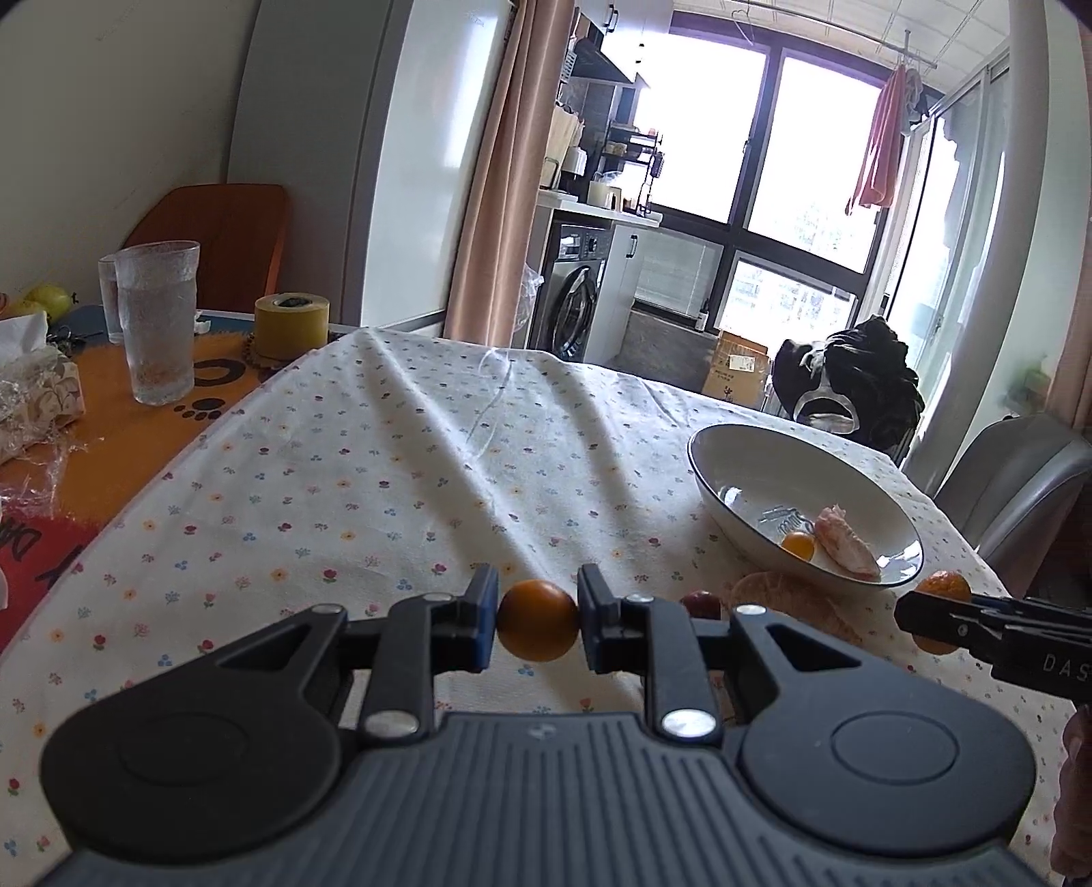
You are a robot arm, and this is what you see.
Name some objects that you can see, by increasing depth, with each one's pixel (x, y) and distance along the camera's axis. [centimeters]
- clear plastic pitcher: [156, 282], 28.9 cm
- pink meat piece: [837, 537], 32.6 cm
- white bowl: [742, 472], 40.1 cm
- yellow tape roll: [287, 326], 44.3 cm
- orange chair: [239, 229], 87.6 cm
- black washing machine: [566, 301], 187.8 cm
- cardboard box: [739, 366], 241.8 cm

